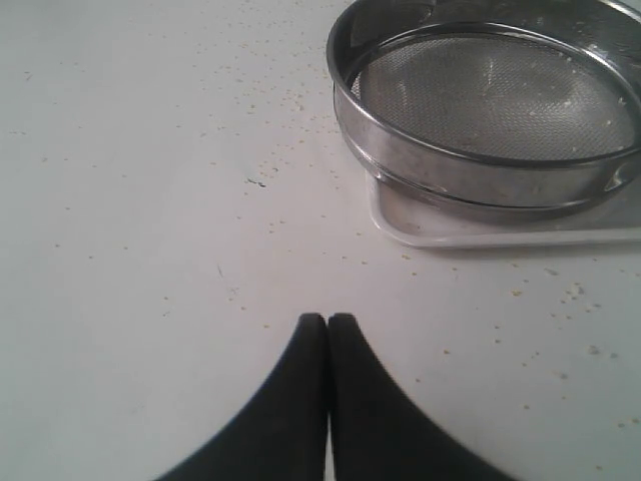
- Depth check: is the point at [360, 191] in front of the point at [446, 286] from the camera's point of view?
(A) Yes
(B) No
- (B)
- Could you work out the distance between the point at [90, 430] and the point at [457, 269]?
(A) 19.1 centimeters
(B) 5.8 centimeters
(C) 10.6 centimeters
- (A)
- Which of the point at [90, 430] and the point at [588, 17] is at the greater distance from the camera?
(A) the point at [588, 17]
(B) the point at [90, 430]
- (A)
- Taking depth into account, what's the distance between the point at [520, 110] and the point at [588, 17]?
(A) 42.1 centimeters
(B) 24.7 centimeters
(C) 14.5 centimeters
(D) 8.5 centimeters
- (D)
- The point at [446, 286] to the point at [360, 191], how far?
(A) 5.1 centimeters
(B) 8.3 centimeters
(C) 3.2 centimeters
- (B)
